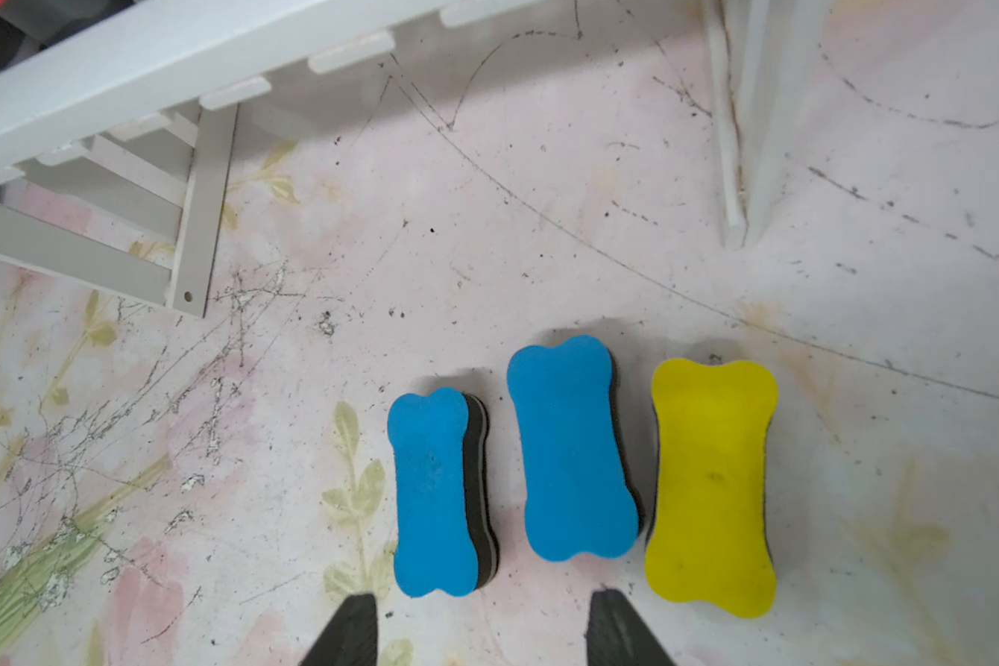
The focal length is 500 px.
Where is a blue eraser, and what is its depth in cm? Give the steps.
Position in the image: (581, 512)
Opposite edges: (524, 460), (617, 443)
Size in the image = sqrt((617 - 524)**2 + (460 - 443)**2) = 95 px
Real size ~ 3.3 cm
Distance = focal length * real size / size in the image = 500 * 3.3 / 95 = 17.4 cm
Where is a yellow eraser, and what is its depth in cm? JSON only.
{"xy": [710, 561], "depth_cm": 15.1}
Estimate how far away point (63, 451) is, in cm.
32.1
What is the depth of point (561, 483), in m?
0.174
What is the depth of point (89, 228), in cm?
36.5
